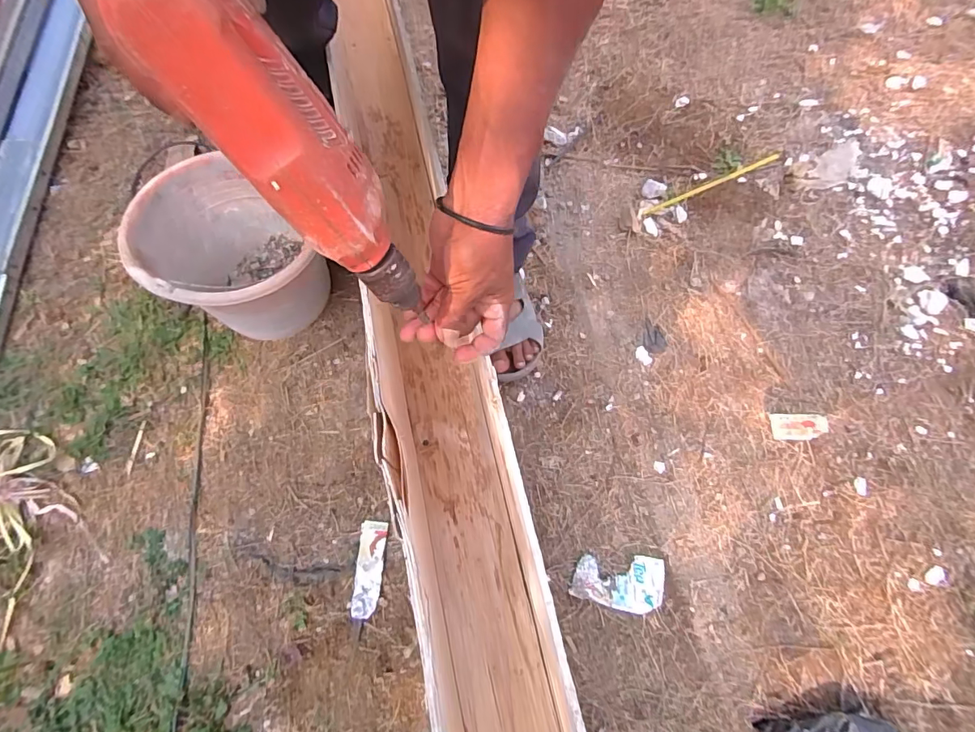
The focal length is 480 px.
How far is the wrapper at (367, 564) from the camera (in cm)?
65.9
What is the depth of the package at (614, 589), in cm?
64.9
